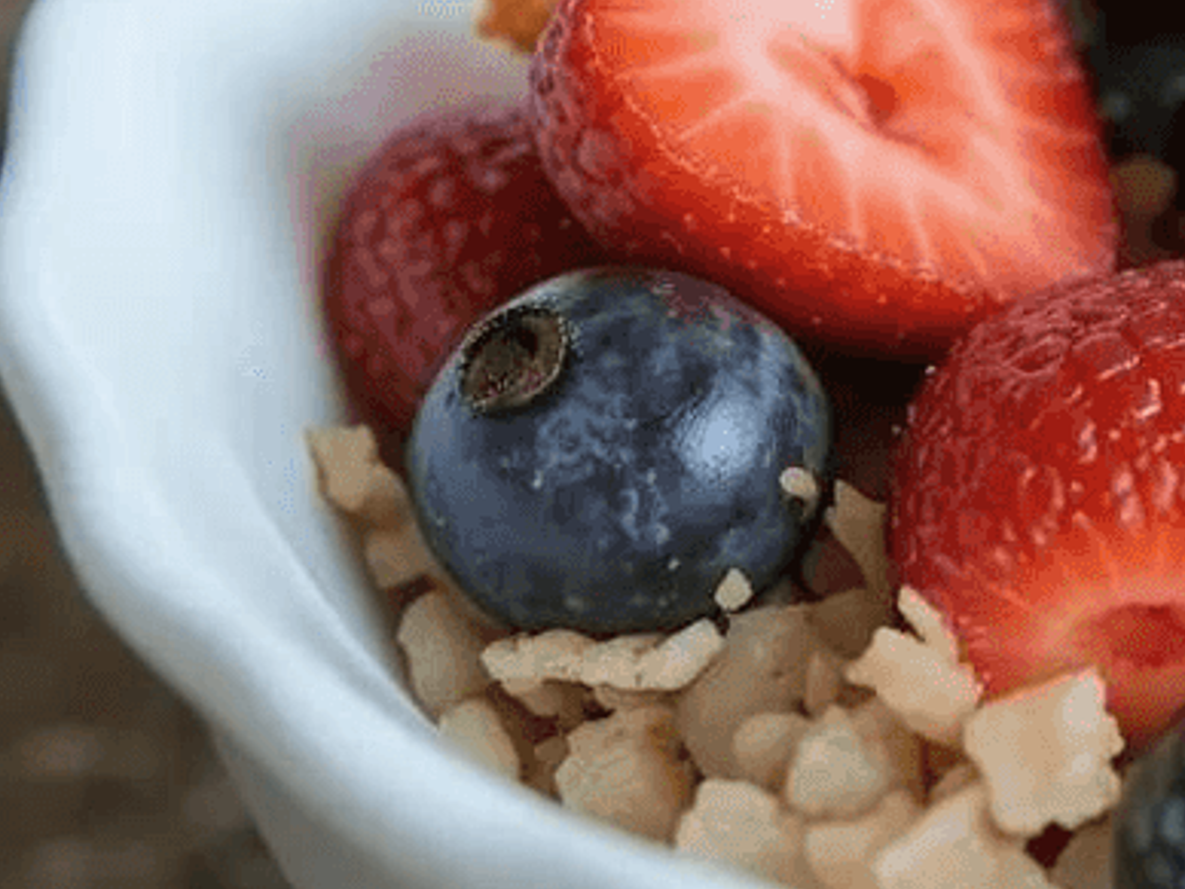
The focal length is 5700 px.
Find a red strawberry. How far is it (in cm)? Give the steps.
Pixel: (829, 102)
Edges: (560, 7), (1110, 197)
Size in the image = sqrt((1110 - 560)^2 + (197 - 7)^2) = 582 px
Actual size: about 2.8 cm
Depth = focal length * actual size / size in the image = 5700 * 2.8 / 582 = 27.4 cm
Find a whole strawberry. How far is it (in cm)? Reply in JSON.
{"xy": [1137, 484], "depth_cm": 25.2}
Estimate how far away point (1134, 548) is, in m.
0.252
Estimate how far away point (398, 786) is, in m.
0.230
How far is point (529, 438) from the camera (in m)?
0.254
